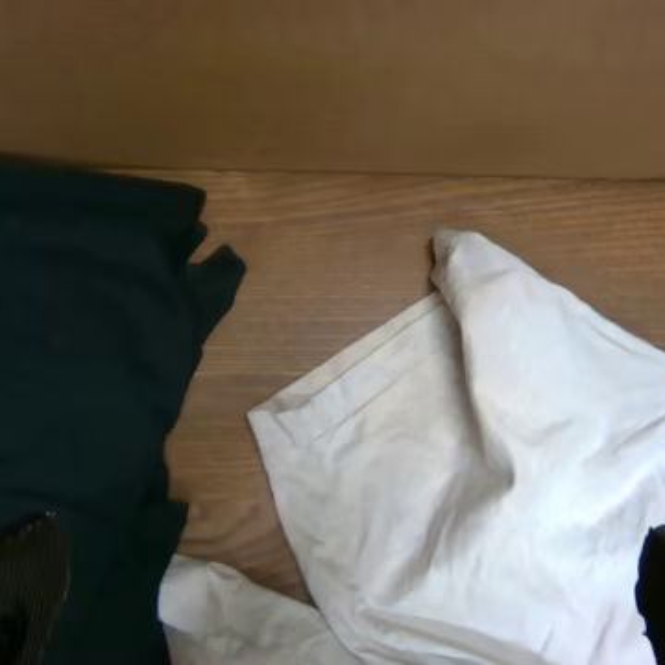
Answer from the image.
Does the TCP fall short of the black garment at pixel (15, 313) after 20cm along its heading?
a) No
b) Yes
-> b
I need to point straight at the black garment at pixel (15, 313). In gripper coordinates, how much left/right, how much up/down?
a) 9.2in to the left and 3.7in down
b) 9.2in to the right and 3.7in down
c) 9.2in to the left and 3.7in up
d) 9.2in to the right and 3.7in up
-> a
